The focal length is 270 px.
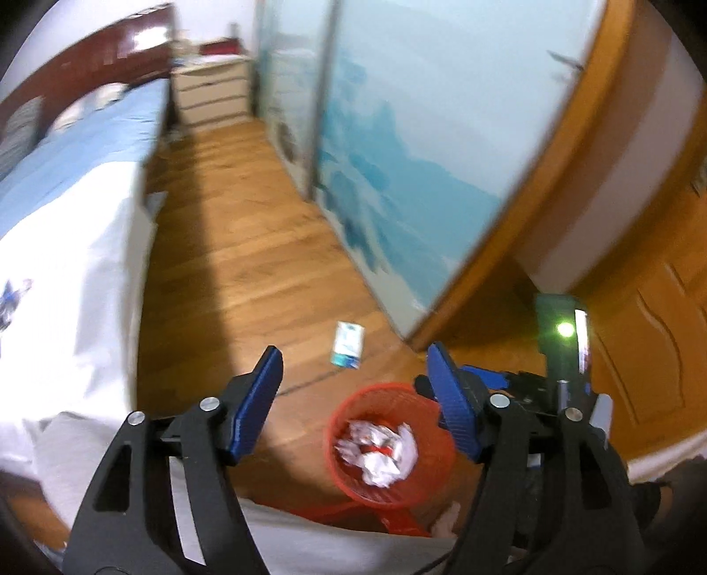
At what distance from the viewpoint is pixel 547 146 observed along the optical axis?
292 millimetres

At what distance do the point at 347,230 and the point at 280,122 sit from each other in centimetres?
72.6

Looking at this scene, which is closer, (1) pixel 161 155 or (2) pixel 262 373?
(2) pixel 262 373

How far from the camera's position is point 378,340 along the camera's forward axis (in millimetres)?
885

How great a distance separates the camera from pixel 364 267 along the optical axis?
0.96 metres

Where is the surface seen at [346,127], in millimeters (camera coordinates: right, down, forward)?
(-18, -474, 732)

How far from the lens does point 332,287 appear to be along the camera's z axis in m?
0.96

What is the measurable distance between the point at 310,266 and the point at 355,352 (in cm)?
35.6

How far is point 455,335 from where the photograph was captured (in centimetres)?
96.6

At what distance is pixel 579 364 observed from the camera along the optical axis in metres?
0.13

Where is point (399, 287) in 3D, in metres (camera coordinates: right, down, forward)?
(0.139, 0.011, 0.806)

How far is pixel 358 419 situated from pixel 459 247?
20.23 inches

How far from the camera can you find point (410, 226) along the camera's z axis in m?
0.66

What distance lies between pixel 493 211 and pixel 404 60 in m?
0.38

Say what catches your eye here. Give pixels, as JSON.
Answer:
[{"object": "blue-sheeted bed", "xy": [66, 176]}]

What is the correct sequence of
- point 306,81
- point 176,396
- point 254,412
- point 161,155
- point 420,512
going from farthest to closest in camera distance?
point 161,155 > point 306,81 > point 176,396 > point 420,512 > point 254,412

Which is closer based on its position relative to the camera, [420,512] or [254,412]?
[254,412]

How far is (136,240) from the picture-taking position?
0.43 metres
